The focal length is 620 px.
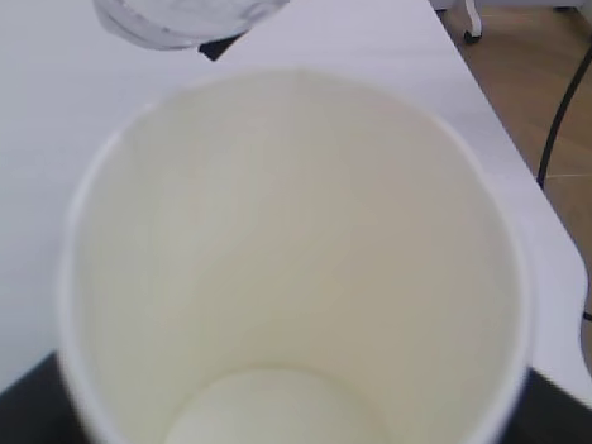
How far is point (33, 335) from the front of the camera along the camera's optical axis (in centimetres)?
24.4

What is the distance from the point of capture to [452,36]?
1695mm

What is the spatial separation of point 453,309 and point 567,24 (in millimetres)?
1918

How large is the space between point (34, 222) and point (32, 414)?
225mm

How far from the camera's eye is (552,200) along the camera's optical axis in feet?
4.228

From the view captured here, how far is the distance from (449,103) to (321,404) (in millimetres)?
246

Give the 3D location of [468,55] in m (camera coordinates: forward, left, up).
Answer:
(1.648, -0.455, 0.442)

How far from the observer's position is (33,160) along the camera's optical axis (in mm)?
315

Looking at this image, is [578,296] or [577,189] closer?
[578,296]

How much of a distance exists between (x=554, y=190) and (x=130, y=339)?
1329 millimetres

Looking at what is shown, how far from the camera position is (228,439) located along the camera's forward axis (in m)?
0.149

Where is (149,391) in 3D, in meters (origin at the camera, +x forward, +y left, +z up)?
(0.121, 0.028, -0.033)

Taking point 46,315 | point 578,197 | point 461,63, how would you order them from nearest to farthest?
point 46,315 → point 461,63 → point 578,197

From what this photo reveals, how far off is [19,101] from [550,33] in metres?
1.701

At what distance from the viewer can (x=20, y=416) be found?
80 millimetres

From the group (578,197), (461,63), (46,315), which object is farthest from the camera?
(578,197)

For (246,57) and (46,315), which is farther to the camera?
(246,57)

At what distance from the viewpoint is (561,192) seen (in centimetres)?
130.8

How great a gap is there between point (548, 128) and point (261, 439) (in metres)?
1.429

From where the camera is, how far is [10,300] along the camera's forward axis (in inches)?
10.06

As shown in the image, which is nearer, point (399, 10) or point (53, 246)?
point (53, 246)

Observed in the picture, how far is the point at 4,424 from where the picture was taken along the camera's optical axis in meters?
0.078

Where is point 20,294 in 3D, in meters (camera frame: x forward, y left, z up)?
(0.258, 0.114, -0.030)
